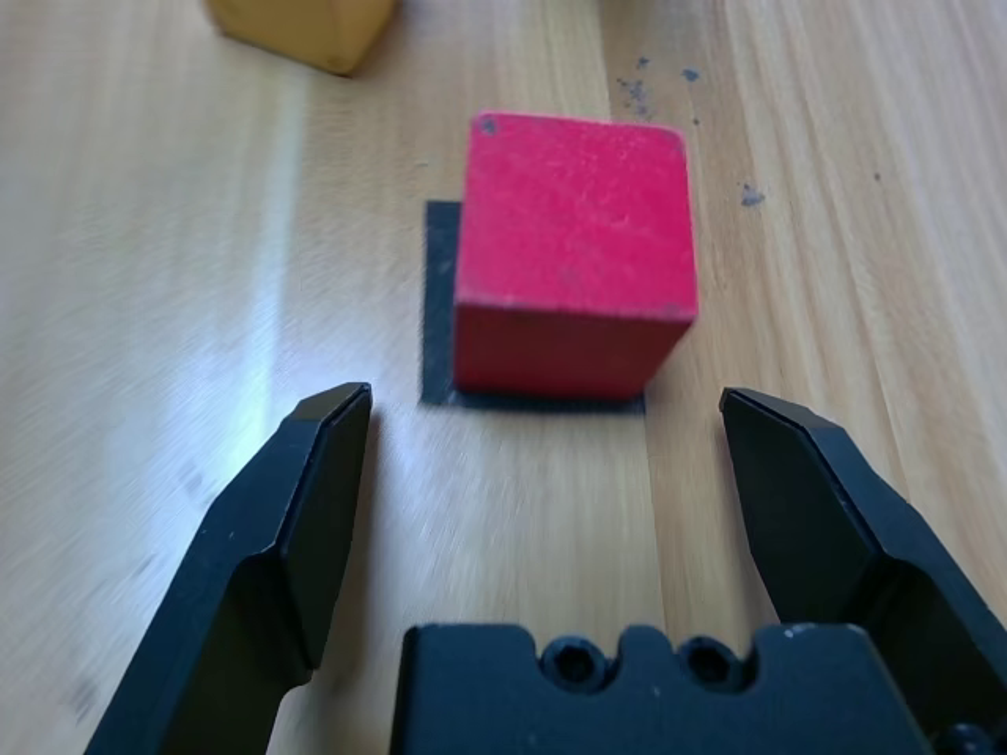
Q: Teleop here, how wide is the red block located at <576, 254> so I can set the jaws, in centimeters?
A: 4 centimeters
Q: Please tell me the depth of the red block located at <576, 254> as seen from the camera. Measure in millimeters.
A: 107 millimeters
